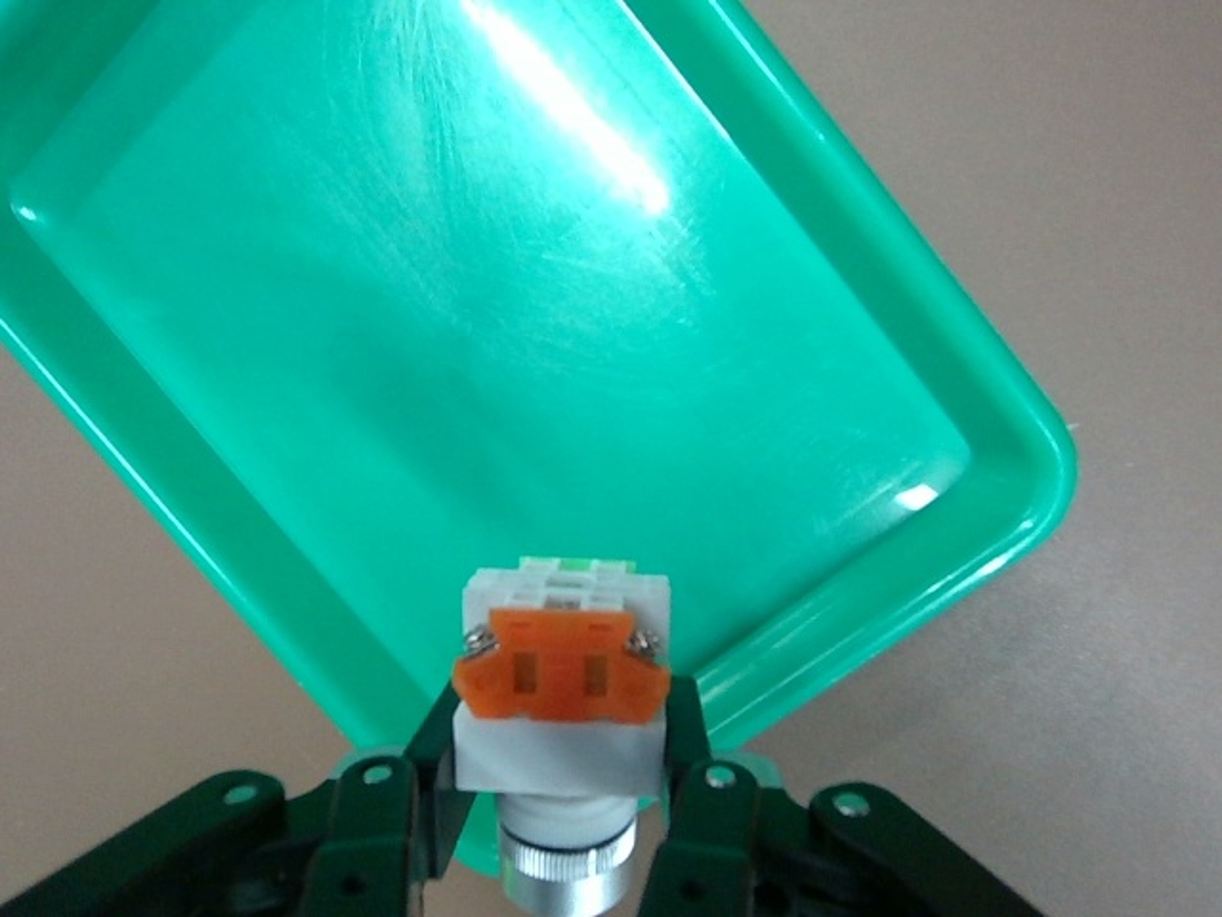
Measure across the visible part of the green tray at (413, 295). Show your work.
Actual size ~ 32.2 cm
Edges: (33, 373), (1024, 373)
Size in pixels = 1024 - 33 = 991 px
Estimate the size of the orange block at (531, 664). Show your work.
Actual size ~ 3.5 cm
Edges: (457, 663), (667, 668)
Size in pixels = sqrt((667 - 457)**2 + (668 - 663)**2) = 210 px
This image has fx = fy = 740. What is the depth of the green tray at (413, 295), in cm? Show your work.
Distance from the camera = focal length * actual size / size in pixels = 740 * 32.2 / 991 = 24.0 cm
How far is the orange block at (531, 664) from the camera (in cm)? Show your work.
Distance from the camera = focal length * actual size / size in pixels = 740 * 3.5 / 210 = 12.3 cm
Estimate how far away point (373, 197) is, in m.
0.251
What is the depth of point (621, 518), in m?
0.261
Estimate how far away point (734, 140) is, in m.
0.232
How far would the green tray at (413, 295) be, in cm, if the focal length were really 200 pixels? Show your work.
Distance from the camera = focal length * actual size / size in pixels = 200 * 32.2 / 991 = 6.5 cm
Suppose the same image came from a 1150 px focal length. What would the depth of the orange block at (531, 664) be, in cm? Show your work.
Distance from the camera = focal length * actual size / size in pixels = 1150 * 3.5 / 210 = 19.2 cm
